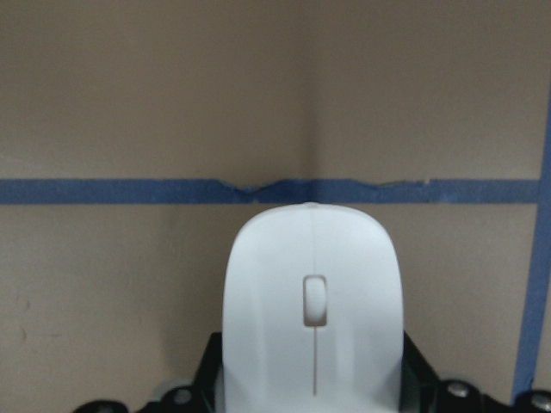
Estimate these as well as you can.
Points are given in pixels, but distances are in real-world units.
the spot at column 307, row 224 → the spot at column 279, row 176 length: 3.8 cm
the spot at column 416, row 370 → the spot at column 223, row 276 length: 8.1 cm
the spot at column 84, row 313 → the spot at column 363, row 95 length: 14.4 cm
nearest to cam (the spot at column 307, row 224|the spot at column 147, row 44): the spot at column 307, row 224
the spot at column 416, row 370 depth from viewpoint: 12.3 cm
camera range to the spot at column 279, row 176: 15.9 cm
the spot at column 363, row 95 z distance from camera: 15.5 cm
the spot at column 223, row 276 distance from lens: 16.6 cm
